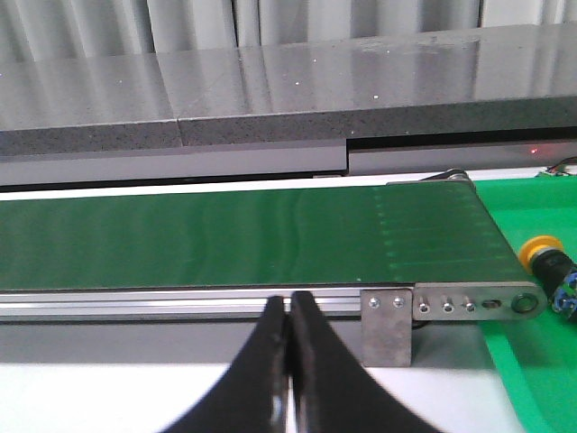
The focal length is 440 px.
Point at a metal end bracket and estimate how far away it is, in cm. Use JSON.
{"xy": [388, 326], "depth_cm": 29.8}
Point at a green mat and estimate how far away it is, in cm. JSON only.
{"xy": [532, 343], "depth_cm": 31.4}
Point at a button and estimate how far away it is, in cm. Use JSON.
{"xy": [547, 257], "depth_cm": 35.2}
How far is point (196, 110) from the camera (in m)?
0.604
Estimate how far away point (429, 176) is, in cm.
57.2
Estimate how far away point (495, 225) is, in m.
0.341
